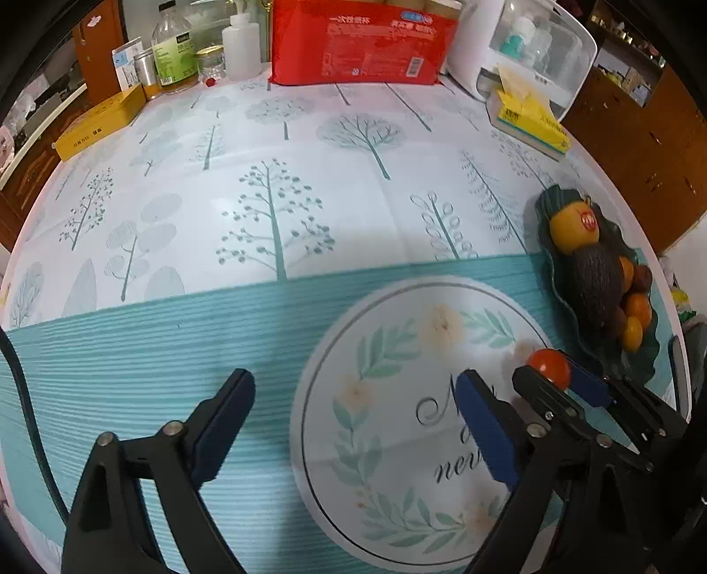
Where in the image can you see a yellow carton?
[101, 122]

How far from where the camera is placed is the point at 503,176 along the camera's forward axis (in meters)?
0.254

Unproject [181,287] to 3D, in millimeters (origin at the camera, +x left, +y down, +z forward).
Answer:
(116, -8, 160)

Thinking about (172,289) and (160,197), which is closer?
(172,289)

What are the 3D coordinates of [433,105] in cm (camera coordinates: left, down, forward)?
(-12.0, -28.6, 31.2)

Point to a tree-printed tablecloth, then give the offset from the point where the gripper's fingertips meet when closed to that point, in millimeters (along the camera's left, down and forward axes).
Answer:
(274,186), offset (64, -128, 74)

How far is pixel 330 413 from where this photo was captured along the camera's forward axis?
0.460ft

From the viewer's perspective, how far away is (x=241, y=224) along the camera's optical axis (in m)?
0.185

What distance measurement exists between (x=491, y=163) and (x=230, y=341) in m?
0.323

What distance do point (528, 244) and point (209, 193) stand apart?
29.1 centimetres

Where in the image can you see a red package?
[358,49]

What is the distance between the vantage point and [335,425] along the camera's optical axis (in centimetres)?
13.8

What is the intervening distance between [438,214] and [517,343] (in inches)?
4.73

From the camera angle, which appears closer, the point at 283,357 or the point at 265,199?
the point at 283,357

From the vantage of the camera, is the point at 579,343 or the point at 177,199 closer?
the point at 579,343

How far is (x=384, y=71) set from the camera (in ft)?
1.008

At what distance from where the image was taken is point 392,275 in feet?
0.592

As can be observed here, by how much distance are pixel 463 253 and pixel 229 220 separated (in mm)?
182

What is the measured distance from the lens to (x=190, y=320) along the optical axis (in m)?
0.151

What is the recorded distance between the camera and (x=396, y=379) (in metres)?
0.152
